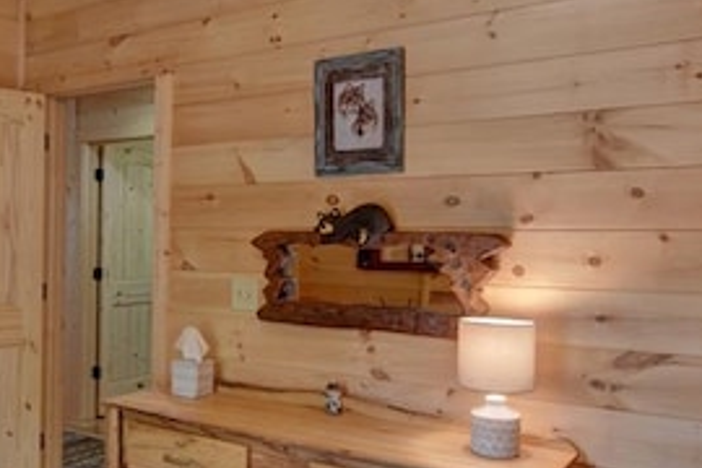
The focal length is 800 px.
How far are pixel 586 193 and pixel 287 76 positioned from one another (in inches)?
46.3

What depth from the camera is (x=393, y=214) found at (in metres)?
2.79

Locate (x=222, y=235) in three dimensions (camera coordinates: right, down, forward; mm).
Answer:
(-529, 6, 3181)

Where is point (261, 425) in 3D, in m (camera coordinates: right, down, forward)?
(-0.30, 0.63, 2.59)

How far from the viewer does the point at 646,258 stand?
93.8 inches

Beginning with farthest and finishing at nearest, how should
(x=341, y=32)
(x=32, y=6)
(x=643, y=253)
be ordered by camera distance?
(x=32, y=6) > (x=341, y=32) > (x=643, y=253)

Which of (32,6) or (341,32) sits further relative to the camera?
(32,6)

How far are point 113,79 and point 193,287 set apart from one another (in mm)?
1014

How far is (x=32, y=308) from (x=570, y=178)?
249cm

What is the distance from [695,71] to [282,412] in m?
1.66

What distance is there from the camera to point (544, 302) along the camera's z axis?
2.53 meters

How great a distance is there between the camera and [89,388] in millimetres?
5287

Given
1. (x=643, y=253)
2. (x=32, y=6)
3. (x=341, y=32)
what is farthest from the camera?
(x=32, y=6)

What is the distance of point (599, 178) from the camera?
2.45 metres

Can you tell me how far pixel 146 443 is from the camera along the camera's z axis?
2.78 m

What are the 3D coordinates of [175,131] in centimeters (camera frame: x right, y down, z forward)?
(-74, -43, 327)

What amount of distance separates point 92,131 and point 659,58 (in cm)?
389

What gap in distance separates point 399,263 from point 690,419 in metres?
0.98

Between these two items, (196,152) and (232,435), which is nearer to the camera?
(232,435)

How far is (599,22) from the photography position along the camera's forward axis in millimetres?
2446

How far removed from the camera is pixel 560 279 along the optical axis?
8.23 ft

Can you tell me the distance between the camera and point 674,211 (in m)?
2.34
